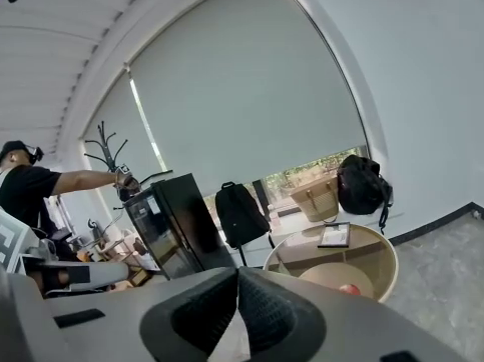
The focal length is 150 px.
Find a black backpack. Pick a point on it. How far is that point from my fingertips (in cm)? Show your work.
Where the fingertips would meet: at (227, 265), depth: about 10.7 cm
Black backpack: at (242, 220), depth: about 123.4 cm
Ahead = object depth - fingertip depth = 123.4 - 10.7 = 112.7 cm
Right of the fingertips: about 5.0 cm
Down from the fingertips: about 16.9 cm
Distance = sqrt(ahead^2 + right^2 + down^2) = sqrt(112.7^2 + 5.0^2 + 16.9^2) = 114.1 cm
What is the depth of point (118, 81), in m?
1.452
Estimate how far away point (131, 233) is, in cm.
213.3
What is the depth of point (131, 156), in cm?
171.4
